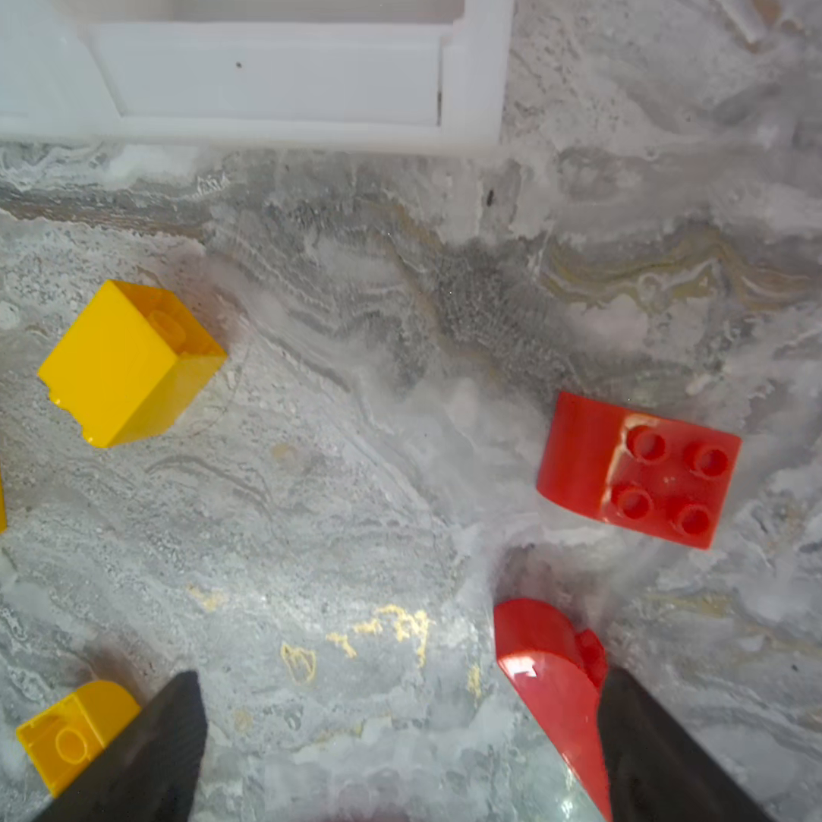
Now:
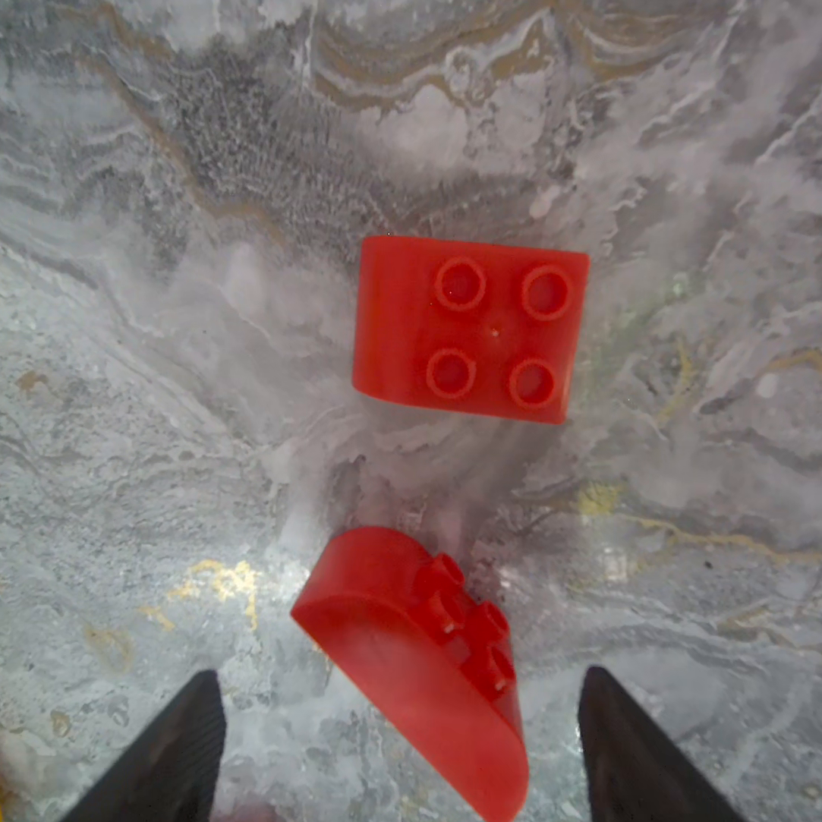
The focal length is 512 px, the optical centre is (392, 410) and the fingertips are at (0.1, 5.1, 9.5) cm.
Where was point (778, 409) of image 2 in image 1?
out of view
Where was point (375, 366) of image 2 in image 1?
[565, 485]
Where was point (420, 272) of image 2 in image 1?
[618, 431]
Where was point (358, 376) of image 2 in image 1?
[547, 488]
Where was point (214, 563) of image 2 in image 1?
[398, 609]
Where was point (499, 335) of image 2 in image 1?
[670, 482]
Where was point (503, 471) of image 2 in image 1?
[641, 572]
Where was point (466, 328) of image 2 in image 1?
[649, 475]
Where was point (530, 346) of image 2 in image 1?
[695, 495]
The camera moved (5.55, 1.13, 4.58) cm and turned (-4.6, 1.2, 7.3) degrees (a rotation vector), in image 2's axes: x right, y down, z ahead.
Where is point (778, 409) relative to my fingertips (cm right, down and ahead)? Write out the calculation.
In image 1: out of view, so can't triangulate
Estimated depth ≈ 11.7 cm
Right of the camera = (x - centre x) × depth / focal length = (778 - 392) × 11.7 / 512 = 8.8 cm
Down from the camera = (y - centre y) × depth / focal length = (409 - 410) × 11.7 / 512 = 0.0 cm
From the fingertips = (right, down, depth) - fingertips = (8.8, 0.0, 11.7) - (0.1, 5.1, 9.5) = (8.7, -5.1, 2.2) cm
Between the fingers? no
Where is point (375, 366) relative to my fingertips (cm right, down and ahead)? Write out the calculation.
In image 1: (565, 485)
Lens distortion: small
With the camera's turn undone = (565, 485) rotated by (4.6, -1.2, -7.3) degrees = (557, 422)
Disparity in x = 557 - 375 = 182 px
Pixels from centre = 557 - 392 = 165 px
Depth = (focal length × move right - pixels from centre × move ahead) / disparity = (512 × 5.55 - 165 × 4.58) / 182 = (2841.6 - 755.7) / 182 = 2085.9 / 182 = 11.5 cm
Right of the camera = (x - centre x) × depth / focal length = (375 - 392) × 11.5 / 512 = -0.4 cm
Down from the camera = (y - centre y) × depth / focal length = (366 - 410) × 11.5 / 512 = -1.0 cm
From the fingertips = (right, down, depth) - fingertips = (-0.4, -1.0, 11.5) - (0.1, 5.1, 9.5) = (-0.5, -6.1, 2.0) cm
Between the fingers? no
